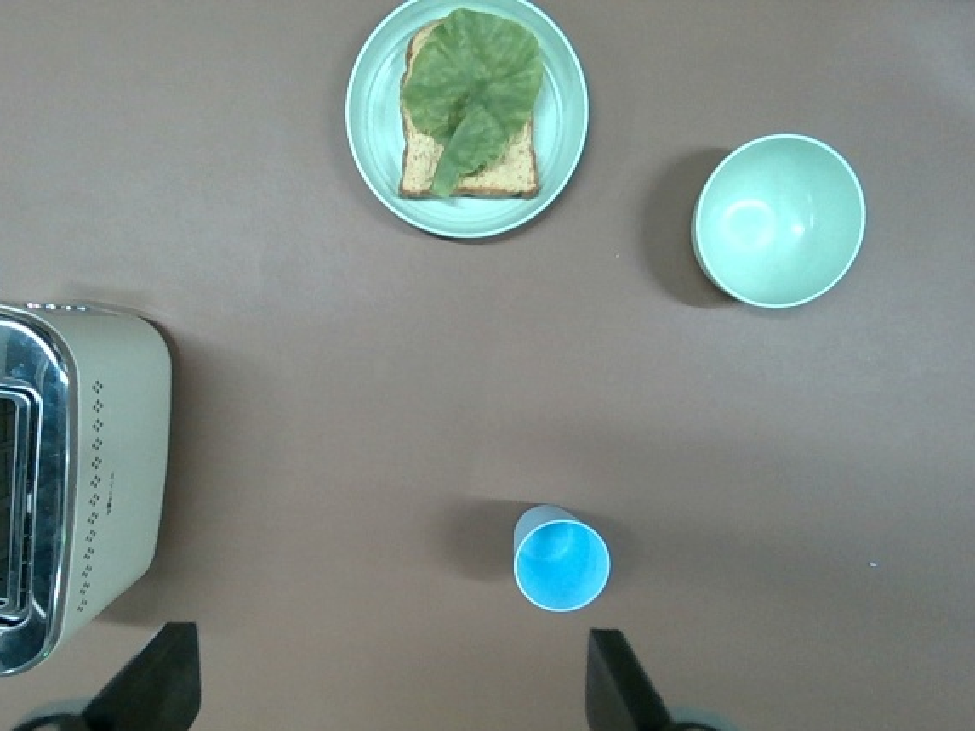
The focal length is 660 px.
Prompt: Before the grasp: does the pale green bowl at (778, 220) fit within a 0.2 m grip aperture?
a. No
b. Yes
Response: b.

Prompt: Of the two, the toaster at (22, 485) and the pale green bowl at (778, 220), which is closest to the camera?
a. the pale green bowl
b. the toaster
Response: b.

